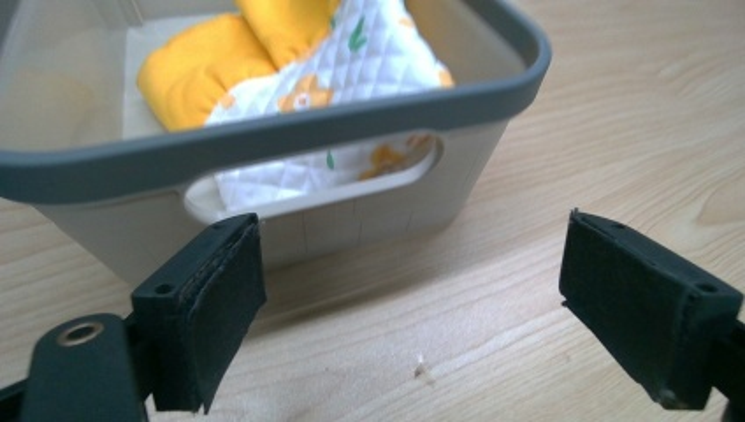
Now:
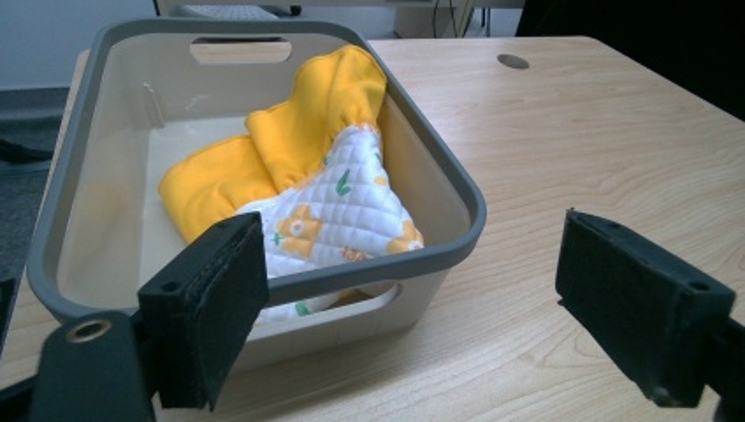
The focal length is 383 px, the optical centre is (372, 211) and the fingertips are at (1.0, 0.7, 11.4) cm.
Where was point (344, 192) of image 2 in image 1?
[359, 45]
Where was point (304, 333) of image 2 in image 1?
[320, 217]
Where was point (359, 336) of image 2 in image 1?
[387, 232]
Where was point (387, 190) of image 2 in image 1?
[415, 34]
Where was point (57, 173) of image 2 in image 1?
out of view
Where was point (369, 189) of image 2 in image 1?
[392, 32]
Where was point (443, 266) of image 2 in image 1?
[497, 115]
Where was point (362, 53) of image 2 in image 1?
out of view
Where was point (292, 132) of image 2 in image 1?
[290, 3]
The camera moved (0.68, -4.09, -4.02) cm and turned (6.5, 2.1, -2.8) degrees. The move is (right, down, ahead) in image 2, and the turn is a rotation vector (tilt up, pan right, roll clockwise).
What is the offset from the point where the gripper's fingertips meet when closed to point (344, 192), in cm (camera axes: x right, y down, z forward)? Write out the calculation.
Same point in image 1: (359, 45)
Lens distortion: small
Without the rotation = (359, 45) rotated by (-6.5, -2.1, 2.8) degrees = (353, 93)
Disparity in y = 93 - 192 = -99 px
Pixels from centre = 93 - 211 = -118 px
Depth = (focal length · move down - pixels from centre · move ahead) / disparity = (383 · (-4.09) - (-118) · (-4.02)) / (-99) = (-1566.47 - 474.36) / (-99) = -2040.83 / (-99) = 20.6 cm
Right of the camera = (x - centre x) · depth / focal length = (344 - 372) · 20.6 / 383 = -1.5 cm
Down from the camera = (y - centre y) · depth / focal length = (192 - 211) · 20.6 / 383 = -1.0 cm
From the fingertips = (right, down, depth) - fingertips = (-1.5, -1.0, 20.6) - (1.0, 0.7, 11.4) = (-2.5, -1.7, 9.2) cm
Between the fingers? no
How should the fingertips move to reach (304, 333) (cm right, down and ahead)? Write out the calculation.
Same point in image 1: (320, 217)
Lens distortion: small
Without the rotation = (320, 217) rotated by (-6.5, -2.1, 2.8) degrees = (304, 258)
Disparity in y = 258 - 333 = -75 px
Pixels from centre = 258 - 211 = 47 px
Depth = (focal length · move down - pixels from centre · move ahead) / disparity = (383 · (-4.09) - 47 · (-4.02)) / (-75) = (-1566.47 - (-188.94)) / (-75) = -1377.53 / (-75) = 18.4 cm
Right of the camera = (x - centre x) · depth / focal length = (304 - 372) · 18.4 / 383 = -3.3 cm
Down from the camera = (y - centre y) · depth / focal length = (333 - 211) · 18.4 / 383 = 5.9 cm
From the fingertips = (right, down, depth) - fingertips = (-3.3, 5.9, 18.4) - (1.0, 0.7, 11.4) = (-4.3, 5.2, 7.0) cm
Between the fingers? no
